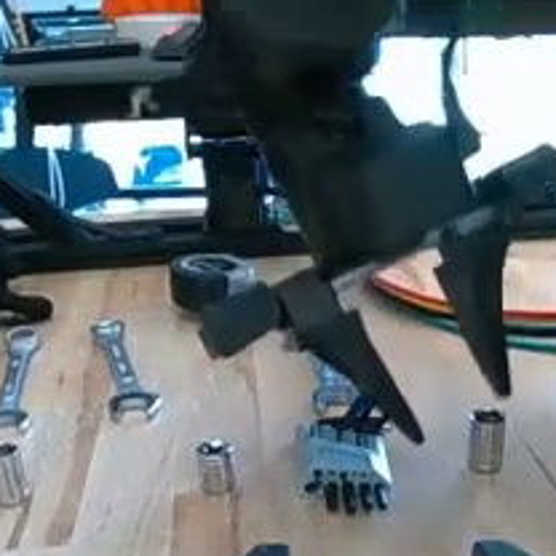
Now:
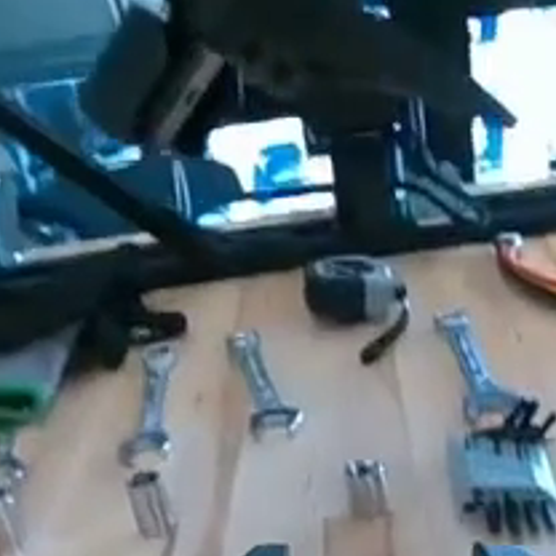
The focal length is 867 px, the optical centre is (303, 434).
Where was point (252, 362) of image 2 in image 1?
[115, 348]
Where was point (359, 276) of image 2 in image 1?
[223, 274]
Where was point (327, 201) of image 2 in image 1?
[199, 203]
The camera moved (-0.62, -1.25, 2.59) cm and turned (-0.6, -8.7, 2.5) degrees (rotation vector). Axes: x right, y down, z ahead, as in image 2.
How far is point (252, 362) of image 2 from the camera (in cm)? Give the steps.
Same point in image 1: (115, 348)
Lens distortion: small
Corrected for the turn = (115, 348) rotated by (0.6, 8.7, -2.5) degrees = (246, 346)
Parallax in y = 346 - 362 = -16 px
Pixels from centre = 346 - 434 = -88 px
Depth = (focal length * move down - pixels from centre * move ahead) / parallax = (867 * (-1.25) - (-88) * 2.59) / (-16) = (-1083.75 - (-227.92)) / (-16) = -855.83 / (-16) = 53.5 cm
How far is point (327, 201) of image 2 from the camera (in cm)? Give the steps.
Same point in image 1: (199, 203)
Lens distortion: small
Corrected for the turn = (199, 203) rotated by (0.6, 8.7, -2.5) degrees = (321, 197)
Parallax in x = 321 - 327 = -6 px, too small to triangulate
Estimated depth ≈ 75.2 cm
